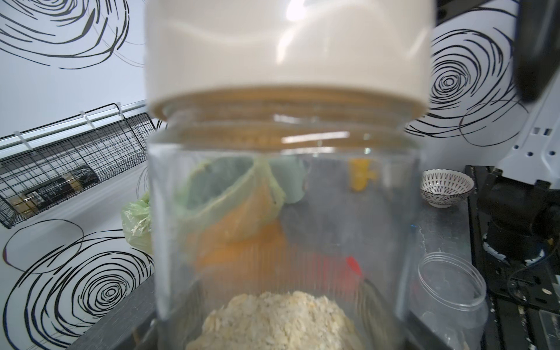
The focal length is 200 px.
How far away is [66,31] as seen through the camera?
44.9cm

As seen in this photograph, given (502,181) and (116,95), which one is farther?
(116,95)

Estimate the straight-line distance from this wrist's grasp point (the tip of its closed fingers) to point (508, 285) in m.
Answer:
0.442

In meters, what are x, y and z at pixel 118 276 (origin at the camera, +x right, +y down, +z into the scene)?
(-0.460, 0.266, 0.562)

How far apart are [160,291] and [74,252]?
626 millimetres

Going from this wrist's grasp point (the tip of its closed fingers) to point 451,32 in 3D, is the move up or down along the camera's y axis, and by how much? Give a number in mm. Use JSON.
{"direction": "up", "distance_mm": 383}

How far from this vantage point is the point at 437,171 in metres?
0.514

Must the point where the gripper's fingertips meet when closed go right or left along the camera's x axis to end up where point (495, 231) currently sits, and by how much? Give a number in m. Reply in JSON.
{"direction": "right", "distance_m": 0.381}

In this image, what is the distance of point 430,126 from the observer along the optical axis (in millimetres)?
590

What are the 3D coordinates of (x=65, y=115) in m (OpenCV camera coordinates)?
(-0.493, -0.134, 0.454)

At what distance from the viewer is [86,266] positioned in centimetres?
51.3

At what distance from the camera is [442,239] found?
41.9 centimetres

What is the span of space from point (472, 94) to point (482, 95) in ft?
0.065

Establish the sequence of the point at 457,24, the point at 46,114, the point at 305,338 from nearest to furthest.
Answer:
1. the point at 305,338
2. the point at 46,114
3. the point at 457,24

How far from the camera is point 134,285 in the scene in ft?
1.938

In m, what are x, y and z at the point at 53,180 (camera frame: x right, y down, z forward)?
(-0.391, 0.005, 0.339)

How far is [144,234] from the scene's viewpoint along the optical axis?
10.78 inches

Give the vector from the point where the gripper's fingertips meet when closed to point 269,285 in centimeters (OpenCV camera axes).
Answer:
(-0.5, 0.1, 0.3)

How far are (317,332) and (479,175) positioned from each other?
70.9 cm

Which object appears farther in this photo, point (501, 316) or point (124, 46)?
point (124, 46)

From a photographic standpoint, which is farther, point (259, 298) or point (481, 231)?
point (481, 231)

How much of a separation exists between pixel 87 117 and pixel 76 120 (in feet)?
0.071

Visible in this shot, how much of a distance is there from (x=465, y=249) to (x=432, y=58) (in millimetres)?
451

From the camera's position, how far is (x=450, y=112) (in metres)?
0.550

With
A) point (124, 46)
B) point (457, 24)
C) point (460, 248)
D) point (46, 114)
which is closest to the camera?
point (460, 248)

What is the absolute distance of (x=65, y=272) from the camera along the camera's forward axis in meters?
0.485

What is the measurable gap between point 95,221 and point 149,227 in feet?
1.311
